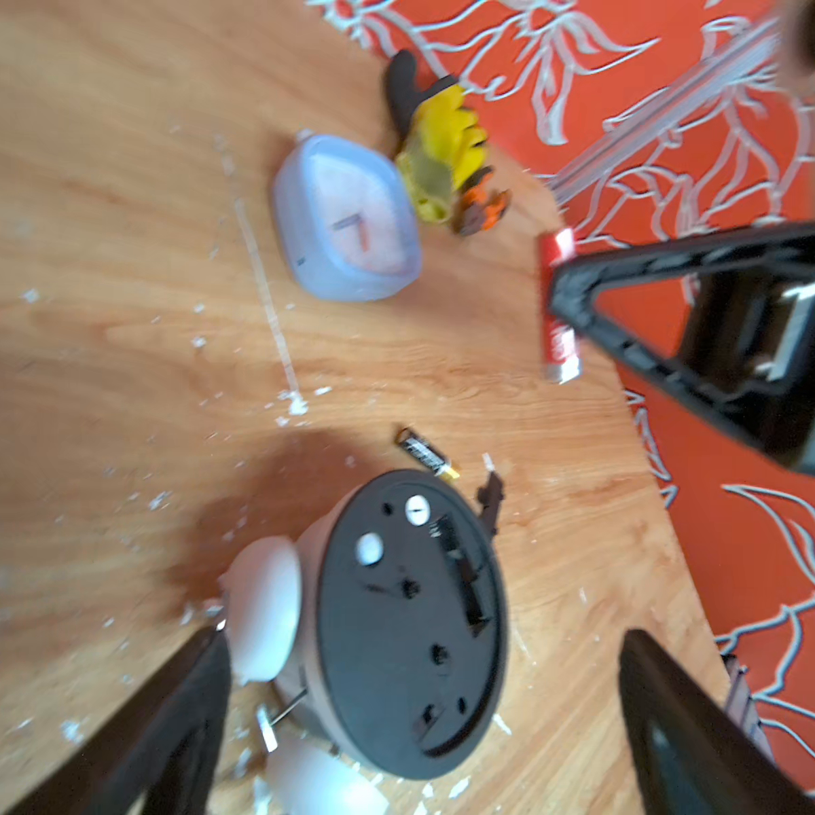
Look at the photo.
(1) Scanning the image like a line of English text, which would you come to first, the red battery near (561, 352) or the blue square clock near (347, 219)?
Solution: the blue square clock
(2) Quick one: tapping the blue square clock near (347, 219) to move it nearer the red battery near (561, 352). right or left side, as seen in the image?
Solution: left
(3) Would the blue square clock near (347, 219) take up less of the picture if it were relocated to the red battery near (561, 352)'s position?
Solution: no
